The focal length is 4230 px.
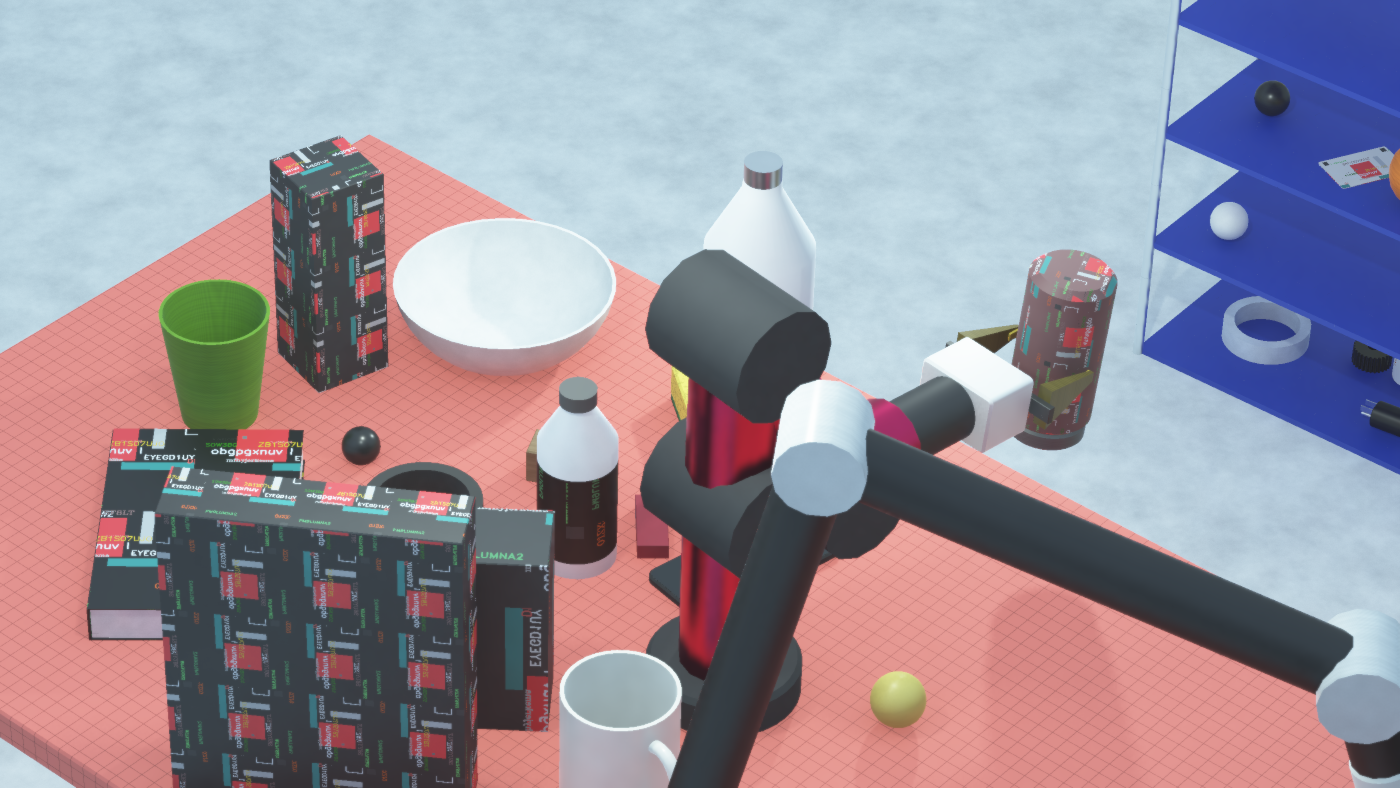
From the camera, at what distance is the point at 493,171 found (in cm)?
510.6

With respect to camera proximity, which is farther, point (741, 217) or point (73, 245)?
point (73, 245)

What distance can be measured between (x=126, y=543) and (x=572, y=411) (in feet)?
1.210

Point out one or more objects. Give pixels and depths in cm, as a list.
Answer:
- ball (898,699): 318.0 cm

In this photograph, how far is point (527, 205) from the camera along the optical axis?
5051 millimetres

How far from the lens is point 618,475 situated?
11.300 feet

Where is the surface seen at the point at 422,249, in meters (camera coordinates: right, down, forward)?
(-0.235, -0.123, 3.589)

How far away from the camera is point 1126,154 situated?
517.0cm

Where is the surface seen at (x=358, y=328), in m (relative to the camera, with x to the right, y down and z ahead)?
(-0.283, -0.054, 3.507)

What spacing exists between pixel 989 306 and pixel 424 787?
1943 millimetres

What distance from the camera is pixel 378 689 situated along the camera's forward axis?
303.3 centimetres

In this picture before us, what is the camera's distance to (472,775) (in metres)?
3.115

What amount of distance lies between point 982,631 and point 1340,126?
154.2 cm

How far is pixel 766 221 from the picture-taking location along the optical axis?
10.705 ft

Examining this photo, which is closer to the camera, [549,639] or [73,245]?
[549,639]

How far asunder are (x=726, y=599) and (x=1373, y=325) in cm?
167.7

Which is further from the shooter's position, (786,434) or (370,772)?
(370,772)

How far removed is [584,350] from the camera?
3578 mm
